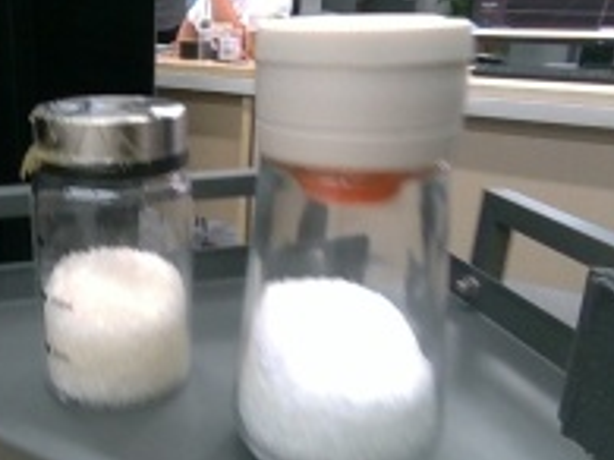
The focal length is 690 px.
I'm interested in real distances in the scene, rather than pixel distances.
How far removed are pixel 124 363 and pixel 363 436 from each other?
3.37 inches

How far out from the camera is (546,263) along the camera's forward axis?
5.156 ft

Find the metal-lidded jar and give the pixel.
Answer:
(111, 250)

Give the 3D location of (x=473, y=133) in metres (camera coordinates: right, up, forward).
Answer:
(0.344, 0.205, 1.570)

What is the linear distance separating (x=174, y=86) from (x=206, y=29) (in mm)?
264

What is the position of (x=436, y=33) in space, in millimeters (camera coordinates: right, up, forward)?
(31, 50, 183)

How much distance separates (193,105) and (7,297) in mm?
1498

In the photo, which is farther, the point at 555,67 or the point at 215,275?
the point at 555,67

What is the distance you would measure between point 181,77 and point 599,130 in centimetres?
93.1

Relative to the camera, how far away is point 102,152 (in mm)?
224

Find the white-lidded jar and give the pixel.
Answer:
(351, 250)

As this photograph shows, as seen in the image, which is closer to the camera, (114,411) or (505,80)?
(114,411)

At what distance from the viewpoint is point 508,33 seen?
1.730 m

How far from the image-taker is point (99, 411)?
236 mm

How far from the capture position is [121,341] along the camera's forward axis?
0.758 ft

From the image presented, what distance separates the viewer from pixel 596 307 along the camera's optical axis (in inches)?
3.67

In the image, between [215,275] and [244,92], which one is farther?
[244,92]

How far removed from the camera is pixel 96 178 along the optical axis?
225 mm

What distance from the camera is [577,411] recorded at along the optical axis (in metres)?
0.097
